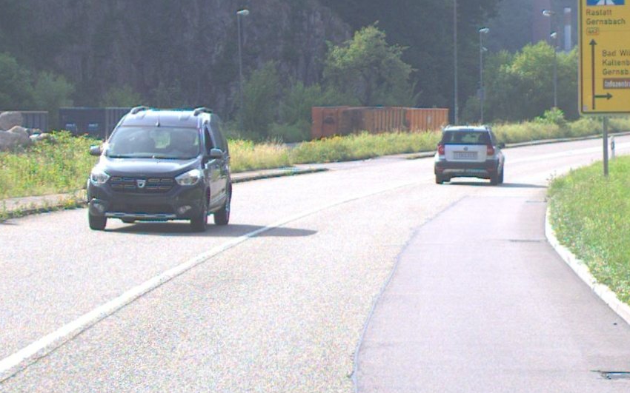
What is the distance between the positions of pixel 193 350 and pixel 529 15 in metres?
43.2

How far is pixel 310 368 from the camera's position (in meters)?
16.8

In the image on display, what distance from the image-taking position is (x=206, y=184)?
3770 centimetres

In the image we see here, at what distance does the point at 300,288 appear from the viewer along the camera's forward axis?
25238 millimetres

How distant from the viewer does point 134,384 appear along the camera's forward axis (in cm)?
1565

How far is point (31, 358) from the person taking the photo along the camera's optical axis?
679 inches

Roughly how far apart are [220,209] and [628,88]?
2446 cm

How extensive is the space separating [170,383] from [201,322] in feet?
16.5

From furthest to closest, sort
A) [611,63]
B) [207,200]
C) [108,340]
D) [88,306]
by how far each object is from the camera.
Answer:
1. [611,63]
2. [207,200]
3. [88,306]
4. [108,340]

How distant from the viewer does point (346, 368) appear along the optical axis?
16.9 m

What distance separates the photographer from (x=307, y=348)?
728 inches

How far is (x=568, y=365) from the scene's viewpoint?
17268 mm

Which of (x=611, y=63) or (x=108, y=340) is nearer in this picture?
(x=108, y=340)

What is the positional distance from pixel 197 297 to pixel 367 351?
226 inches

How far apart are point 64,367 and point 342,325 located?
14.4 feet

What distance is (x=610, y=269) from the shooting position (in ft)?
87.7

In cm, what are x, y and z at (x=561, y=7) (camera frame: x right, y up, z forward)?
(589, 450, 6058)

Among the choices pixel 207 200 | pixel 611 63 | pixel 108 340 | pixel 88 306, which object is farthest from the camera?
pixel 611 63

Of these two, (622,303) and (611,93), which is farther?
(611,93)

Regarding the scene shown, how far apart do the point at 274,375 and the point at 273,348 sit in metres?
1.99

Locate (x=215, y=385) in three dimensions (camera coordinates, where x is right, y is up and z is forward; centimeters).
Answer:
(-61, -116, 1571)

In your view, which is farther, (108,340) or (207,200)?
(207,200)

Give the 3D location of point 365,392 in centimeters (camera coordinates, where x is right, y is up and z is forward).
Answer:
(31, -118, 1542)
